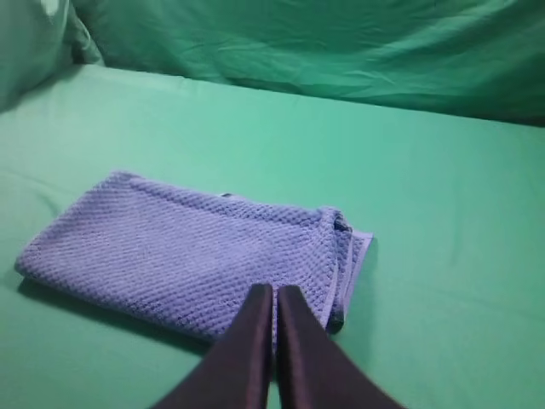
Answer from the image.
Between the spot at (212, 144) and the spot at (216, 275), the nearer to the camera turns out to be the spot at (216, 275).
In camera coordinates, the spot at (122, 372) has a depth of 440 mm.
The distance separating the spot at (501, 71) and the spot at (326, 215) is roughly 390 mm.
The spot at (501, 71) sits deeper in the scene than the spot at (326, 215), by 154 mm.
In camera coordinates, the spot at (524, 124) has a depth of 685 mm.
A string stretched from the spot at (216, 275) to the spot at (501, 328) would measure 301 mm.
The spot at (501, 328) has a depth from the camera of 430 mm.
